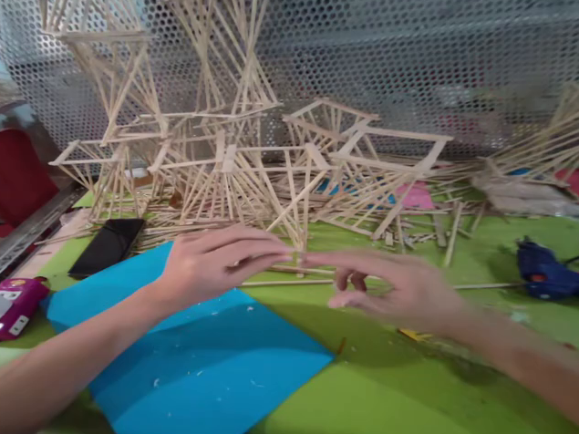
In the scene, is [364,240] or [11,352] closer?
[11,352]

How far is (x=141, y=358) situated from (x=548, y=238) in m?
0.567

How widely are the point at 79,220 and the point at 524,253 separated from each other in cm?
65.9

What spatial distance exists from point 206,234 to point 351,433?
0.829 feet

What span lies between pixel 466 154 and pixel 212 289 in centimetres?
64.7

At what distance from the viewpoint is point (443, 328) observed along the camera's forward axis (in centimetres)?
25.8

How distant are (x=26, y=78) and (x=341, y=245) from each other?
26.27 inches

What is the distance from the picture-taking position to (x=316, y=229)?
477 mm

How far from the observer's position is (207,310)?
0.310 metres

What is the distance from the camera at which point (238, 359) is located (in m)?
0.257

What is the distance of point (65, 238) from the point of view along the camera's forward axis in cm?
41.9

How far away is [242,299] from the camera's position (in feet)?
1.080

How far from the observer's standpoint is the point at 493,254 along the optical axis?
45.3cm

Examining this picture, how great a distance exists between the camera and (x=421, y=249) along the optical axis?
0.450 m

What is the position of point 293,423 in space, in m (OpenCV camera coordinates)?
(0.007, 0.234, 0.217)

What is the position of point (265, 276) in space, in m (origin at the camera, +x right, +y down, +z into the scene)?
(-0.031, 0.104, 0.374)

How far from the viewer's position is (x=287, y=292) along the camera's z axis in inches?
13.85

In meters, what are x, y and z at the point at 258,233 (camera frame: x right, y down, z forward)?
(-0.026, 0.019, 0.244)

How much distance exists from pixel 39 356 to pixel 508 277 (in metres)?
0.527
